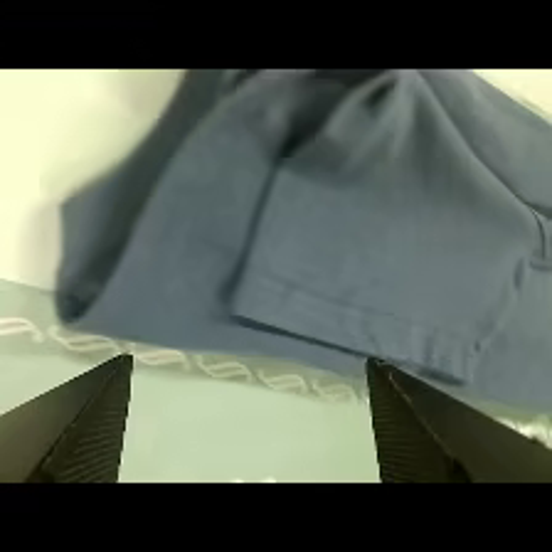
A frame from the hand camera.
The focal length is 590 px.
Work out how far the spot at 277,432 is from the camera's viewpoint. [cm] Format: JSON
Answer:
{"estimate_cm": 31.5}
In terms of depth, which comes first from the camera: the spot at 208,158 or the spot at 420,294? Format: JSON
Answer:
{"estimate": "spot at 208,158"}
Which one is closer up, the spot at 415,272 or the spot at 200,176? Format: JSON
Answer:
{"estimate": "spot at 200,176"}
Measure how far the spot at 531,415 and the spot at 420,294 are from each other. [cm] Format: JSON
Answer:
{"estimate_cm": 14.3}
